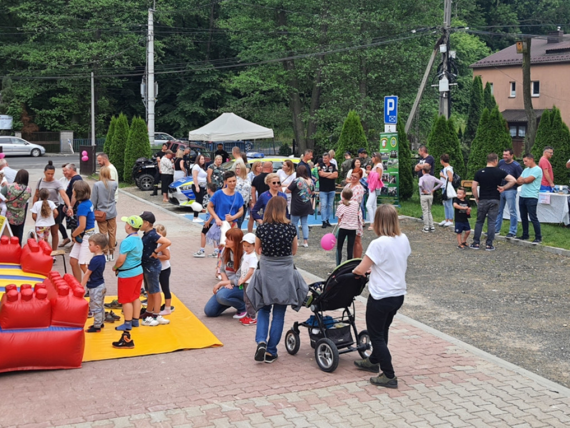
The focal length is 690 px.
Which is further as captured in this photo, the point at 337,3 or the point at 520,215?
the point at 337,3

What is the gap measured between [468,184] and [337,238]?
23.8ft

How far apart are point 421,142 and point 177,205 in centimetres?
2279

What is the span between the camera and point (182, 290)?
10.5 meters

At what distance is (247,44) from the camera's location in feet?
160

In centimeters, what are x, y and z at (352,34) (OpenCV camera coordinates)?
(366, -975, 3753)

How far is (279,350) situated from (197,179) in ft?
37.5

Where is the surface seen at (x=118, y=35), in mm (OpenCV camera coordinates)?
(-13268, -14198, 54812)

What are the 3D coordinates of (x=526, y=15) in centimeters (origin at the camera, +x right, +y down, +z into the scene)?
(2485, -2038, 7075)

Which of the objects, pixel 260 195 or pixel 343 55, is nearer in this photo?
pixel 260 195

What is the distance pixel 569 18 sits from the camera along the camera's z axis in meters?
70.2

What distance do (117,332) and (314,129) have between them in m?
37.6

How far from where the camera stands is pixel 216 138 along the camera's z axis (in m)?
29.0

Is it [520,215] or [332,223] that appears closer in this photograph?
[520,215]

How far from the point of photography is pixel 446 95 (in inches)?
1022

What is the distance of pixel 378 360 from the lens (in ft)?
22.0

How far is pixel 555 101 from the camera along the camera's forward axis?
4850 centimetres

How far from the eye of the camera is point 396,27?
124 feet

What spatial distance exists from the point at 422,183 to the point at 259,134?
1471 cm

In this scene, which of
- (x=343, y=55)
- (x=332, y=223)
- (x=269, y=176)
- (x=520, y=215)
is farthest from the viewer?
(x=343, y=55)

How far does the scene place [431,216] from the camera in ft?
54.5

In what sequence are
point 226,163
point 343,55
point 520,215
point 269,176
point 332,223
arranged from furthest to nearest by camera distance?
1. point 343,55
2. point 226,163
3. point 332,223
4. point 520,215
5. point 269,176

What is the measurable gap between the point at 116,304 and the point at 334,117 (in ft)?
100
